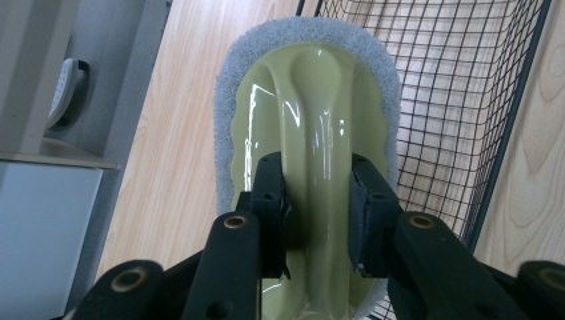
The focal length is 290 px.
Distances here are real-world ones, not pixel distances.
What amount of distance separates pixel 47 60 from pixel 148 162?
1.07m

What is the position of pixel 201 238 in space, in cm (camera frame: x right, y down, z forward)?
(-10.1, 9.7, 35.9)

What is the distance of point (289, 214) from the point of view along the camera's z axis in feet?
0.28

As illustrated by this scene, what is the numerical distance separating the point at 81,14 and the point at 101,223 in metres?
1.28

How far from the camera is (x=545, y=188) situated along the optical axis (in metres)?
0.21

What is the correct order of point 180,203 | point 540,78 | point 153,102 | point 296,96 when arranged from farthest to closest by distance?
point 153,102, point 180,203, point 540,78, point 296,96

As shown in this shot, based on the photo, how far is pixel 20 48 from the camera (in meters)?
1.04

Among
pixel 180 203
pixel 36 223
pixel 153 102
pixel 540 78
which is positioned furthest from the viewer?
pixel 36 223

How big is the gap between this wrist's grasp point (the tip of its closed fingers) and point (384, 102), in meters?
0.04

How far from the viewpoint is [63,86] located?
5.035 feet

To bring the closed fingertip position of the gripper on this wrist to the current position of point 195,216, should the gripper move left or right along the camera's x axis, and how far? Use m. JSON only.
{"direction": "left", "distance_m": 0.121}

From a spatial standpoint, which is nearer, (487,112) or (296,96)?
(296,96)

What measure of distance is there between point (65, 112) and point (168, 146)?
1.71m

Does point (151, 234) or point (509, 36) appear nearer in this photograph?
point (509, 36)

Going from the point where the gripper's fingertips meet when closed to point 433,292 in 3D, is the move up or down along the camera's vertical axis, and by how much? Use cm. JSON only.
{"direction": "down", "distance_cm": 1.6}

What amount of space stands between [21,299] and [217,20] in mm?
1445

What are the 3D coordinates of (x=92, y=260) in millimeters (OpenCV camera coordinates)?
(-903, 476, 1361)

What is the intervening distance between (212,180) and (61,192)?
1.19m

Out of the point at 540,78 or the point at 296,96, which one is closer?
the point at 296,96

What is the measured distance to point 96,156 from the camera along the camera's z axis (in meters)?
1.48

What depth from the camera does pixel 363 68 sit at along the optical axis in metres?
0.11

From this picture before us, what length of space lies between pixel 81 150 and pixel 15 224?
56.5cm

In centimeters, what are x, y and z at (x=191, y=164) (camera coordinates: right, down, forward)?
(-12.1, 0.6, 38.1)

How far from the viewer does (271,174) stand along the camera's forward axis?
0.09 m

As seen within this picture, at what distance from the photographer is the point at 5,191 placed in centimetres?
104.6

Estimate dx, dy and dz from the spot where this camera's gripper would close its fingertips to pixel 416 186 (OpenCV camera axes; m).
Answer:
(0.108, 0.015, 0.139)

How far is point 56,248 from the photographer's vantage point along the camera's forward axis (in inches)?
48.24
